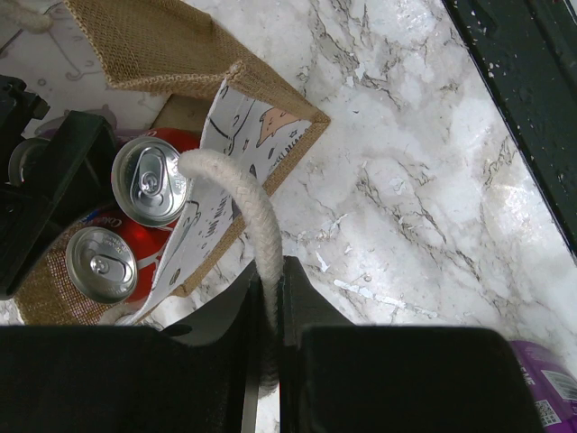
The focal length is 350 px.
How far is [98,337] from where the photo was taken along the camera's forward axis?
0.03m

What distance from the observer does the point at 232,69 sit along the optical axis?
146 mm

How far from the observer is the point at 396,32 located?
10.59 inches

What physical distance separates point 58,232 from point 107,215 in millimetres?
49

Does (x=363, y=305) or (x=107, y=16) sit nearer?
(x=107, y=16)

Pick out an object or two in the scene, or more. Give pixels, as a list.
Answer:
- rope handle [254, 212]

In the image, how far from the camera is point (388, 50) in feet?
0.89

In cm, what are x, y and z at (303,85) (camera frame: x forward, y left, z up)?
(29.3, -1.0, 11.3)

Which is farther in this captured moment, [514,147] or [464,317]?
[464,317]

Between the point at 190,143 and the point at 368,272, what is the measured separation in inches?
7.14

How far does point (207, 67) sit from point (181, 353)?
22.2 centimetres

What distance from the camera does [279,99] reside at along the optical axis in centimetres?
19.7

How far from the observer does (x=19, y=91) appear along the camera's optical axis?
7.01 inches

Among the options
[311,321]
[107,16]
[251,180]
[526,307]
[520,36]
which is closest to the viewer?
[311,321]

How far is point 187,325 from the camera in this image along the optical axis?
0.08 metres

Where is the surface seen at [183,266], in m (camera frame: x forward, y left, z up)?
(0.217, 0.067, -0.028)

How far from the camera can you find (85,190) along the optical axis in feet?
0.69

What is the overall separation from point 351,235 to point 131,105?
219 millimetres
